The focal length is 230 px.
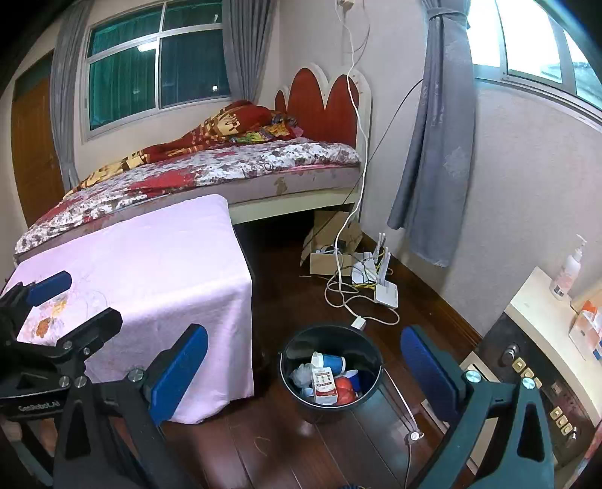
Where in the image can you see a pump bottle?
(568, 269)

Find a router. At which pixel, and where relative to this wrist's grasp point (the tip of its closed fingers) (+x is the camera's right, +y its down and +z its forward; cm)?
(386, 292), offset (36.5, 11.0, 84.1)

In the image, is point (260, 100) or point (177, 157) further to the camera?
point (260, 100)

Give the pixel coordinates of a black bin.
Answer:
(327, 412)

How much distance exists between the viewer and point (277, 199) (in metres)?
1.017

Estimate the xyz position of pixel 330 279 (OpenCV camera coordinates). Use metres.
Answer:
(0.129, 0.096, 1.084)

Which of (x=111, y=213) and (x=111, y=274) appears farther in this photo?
(x=111, y=213)

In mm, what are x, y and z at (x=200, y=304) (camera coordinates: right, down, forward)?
(-194, 86, 399)

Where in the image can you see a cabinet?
(527, 369)

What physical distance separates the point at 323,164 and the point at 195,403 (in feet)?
3.555

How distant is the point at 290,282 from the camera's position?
43.06 inches

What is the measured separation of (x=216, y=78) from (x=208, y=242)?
2.202m

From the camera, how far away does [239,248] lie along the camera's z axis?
505mm

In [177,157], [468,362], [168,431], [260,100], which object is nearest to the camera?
[468,362]

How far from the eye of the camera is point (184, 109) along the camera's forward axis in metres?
1.679

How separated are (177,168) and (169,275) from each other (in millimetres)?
789

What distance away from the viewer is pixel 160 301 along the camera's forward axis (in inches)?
14.68

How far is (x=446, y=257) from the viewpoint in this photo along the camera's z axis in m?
0.650

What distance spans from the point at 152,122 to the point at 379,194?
2155mm

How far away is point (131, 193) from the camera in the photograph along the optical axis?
715 millimetres

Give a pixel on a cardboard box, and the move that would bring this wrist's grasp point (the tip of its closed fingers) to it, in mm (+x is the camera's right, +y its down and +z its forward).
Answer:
[327, 260], offset (113, -31, 951)

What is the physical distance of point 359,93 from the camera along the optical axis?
0.916 meters

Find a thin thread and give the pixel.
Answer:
[257,447]
